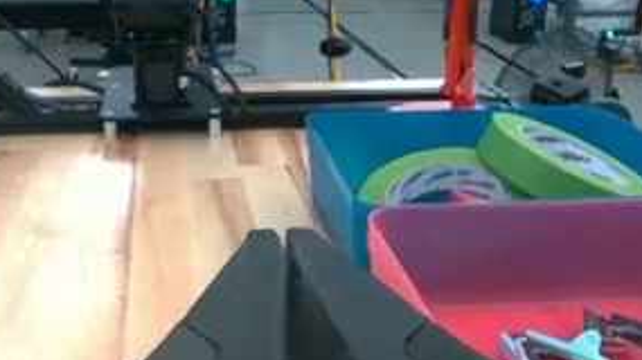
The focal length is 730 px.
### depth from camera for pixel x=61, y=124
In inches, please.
28.4 inches.

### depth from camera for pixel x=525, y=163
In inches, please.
19.8 inches.

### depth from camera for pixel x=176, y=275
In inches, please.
18.9 inches.

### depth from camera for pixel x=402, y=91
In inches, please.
33.9 inches.

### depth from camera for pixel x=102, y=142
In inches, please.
27.8 inches.

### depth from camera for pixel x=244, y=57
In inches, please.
149.8 inches.

